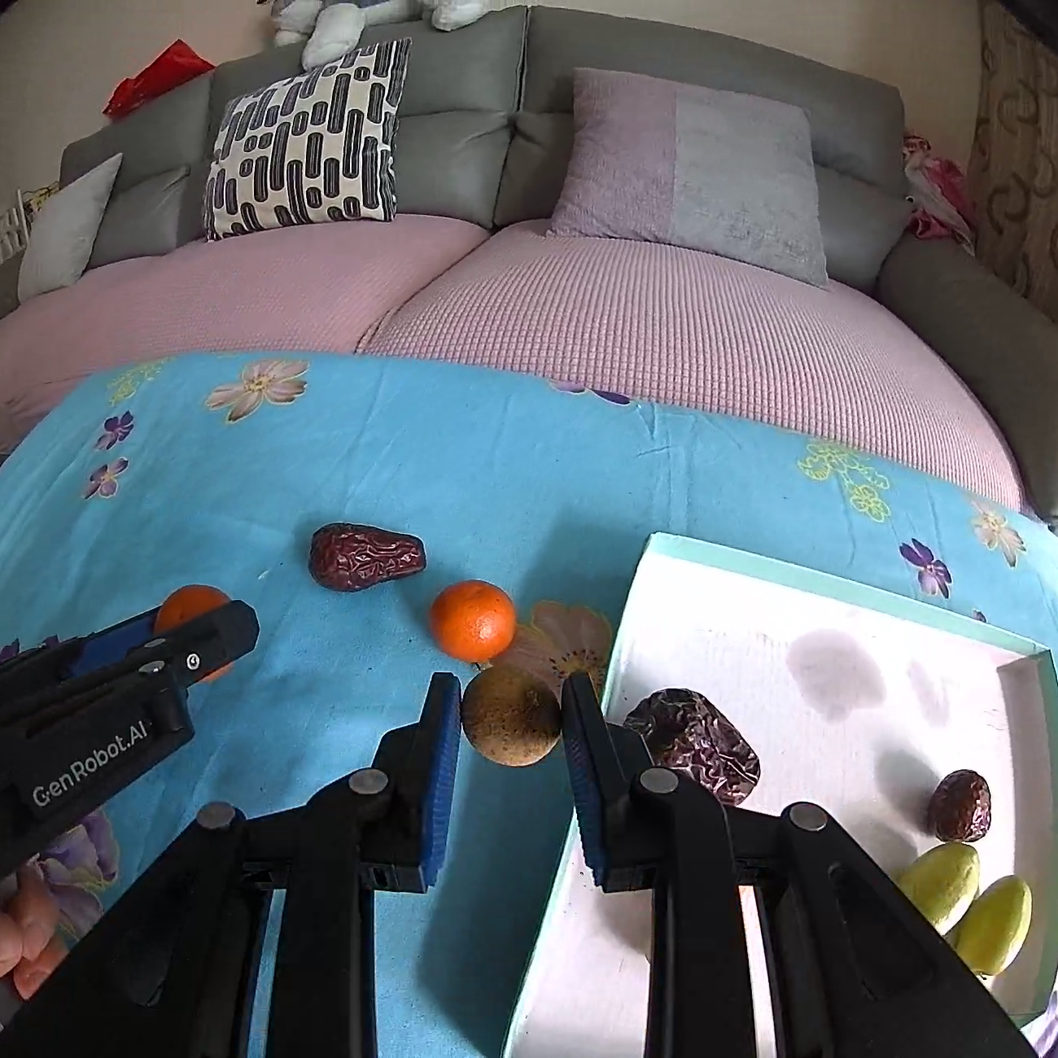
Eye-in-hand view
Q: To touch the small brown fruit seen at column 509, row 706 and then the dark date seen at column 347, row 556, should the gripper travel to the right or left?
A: left
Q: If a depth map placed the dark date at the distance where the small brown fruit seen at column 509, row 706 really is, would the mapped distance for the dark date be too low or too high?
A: too low
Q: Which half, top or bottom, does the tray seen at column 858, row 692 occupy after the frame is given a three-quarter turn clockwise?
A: top
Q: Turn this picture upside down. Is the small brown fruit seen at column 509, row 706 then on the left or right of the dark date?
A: left
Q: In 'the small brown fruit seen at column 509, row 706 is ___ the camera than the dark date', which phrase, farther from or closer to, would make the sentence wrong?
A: farther from
